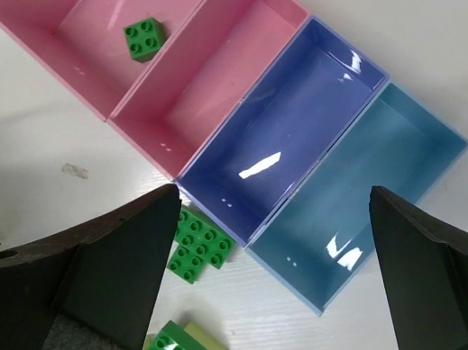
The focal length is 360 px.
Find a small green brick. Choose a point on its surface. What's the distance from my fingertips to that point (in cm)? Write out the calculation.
Where the fingertips would meet: pixel (272, 194), depth ≈ 14.9 cm
Small green brick: pixel (145, 34), depth ≈ 32.9 cm
Forward = object depth - fingertip depth = 32.9 - 14.9 = 18.0 cm
Right of the fingertips ≈ -12.6 cm
Down from the fingertips ≈ -12.6 cm
Total distance = √(forward² + right² + down²) = √(18.0² + (-12.6)² + (-12.6)²) = 25.3 cm
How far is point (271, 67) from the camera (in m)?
0.267
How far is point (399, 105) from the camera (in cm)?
29.4
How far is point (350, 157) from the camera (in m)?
0.326
